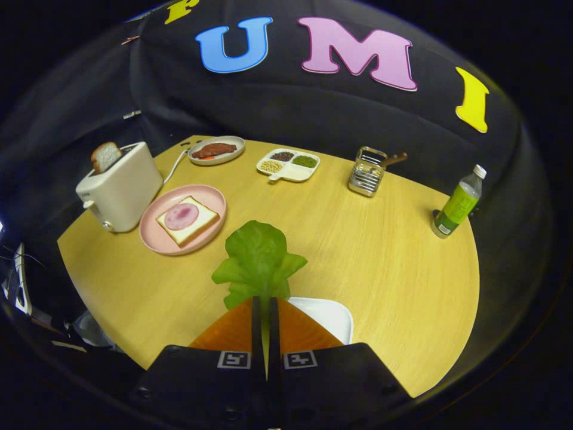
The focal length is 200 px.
sensor-to-point at (386, 243) distance: 34.3cm.
true distance the point at (107, 234) to the point at (386, 243): 67.2cm.
distant one of the point at (363, 323), the point at (364, 90): The point at (364, 90).
distance the point at (219, 159) to the point at (363, 323): 58.9cm.
dist the point at (319, 358) to the point at (422, 187): 60.9cm.
